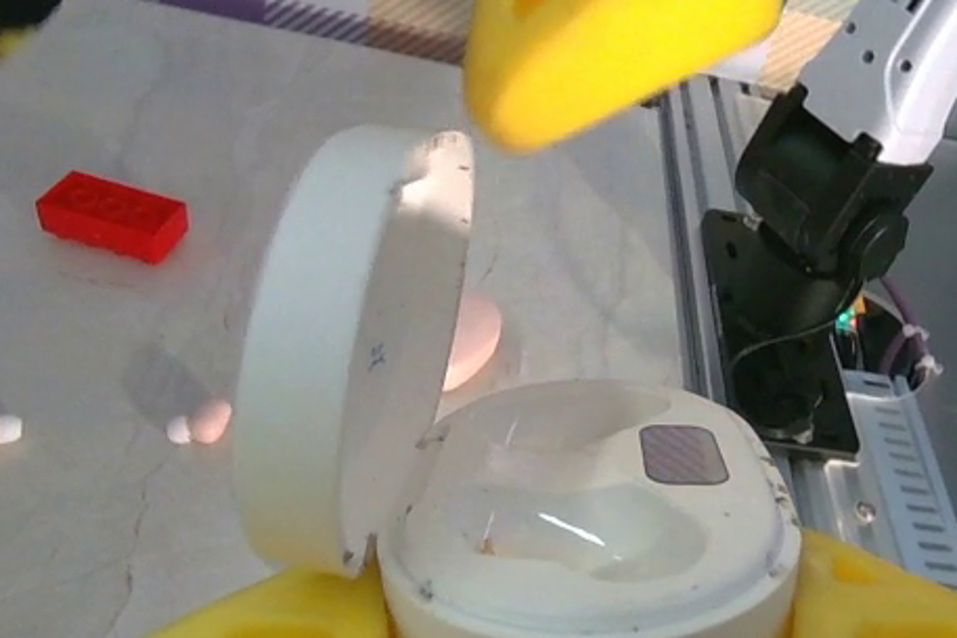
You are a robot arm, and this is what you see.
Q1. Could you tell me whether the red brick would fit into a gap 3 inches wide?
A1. yep

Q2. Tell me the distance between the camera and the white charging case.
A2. about 2.6 inches

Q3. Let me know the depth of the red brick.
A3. about 16.7 inches

